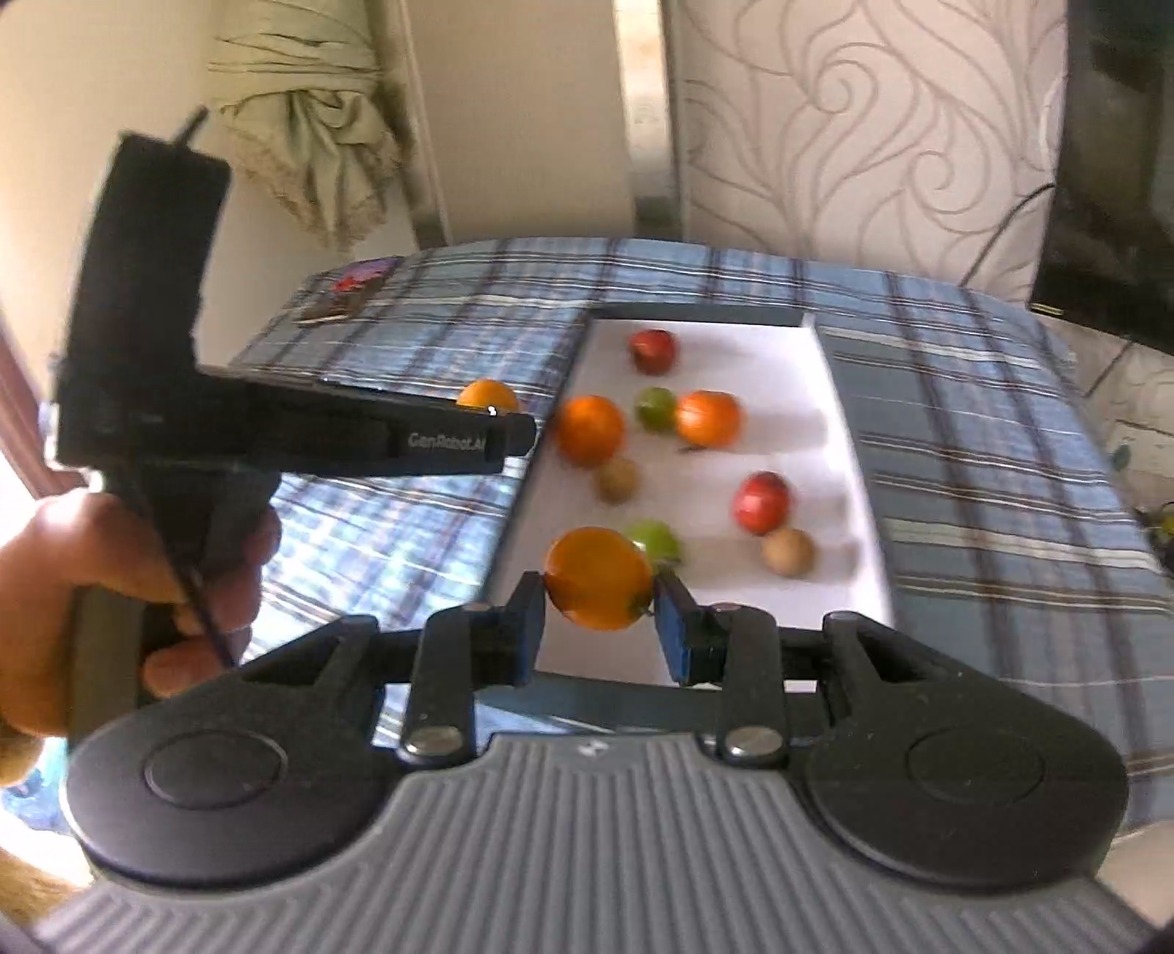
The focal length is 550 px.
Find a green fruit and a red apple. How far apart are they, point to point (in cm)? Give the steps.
Green fruit: at (654, 402), depth ≈ 33.6 cm
Red apple: at (764, 494), depth ≈ 25.9 cm
Offset in the image plane ≈ 6.9 cm
Depth offset = 33.6 − 25.9 = 7.7 cm
Distance = √(offset in the image plane² + depth offset²) = √(6.9² + 7.7²) = 10.3 cm
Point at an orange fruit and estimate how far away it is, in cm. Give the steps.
Position in the image: (596, 577)
Opposite edges: (566, 616), (629, 540)
Span in the image = √((629 − 566)² + (616 − 540)²) = 99 px
Physical span ≈ 2.5 cm
Distance = focal length × physical span ÷ span in the image = 550 × 2.5 ÷ 99 = 13.9 cm
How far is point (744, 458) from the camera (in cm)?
32.0
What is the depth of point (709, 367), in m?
0.395
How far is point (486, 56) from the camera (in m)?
0.540
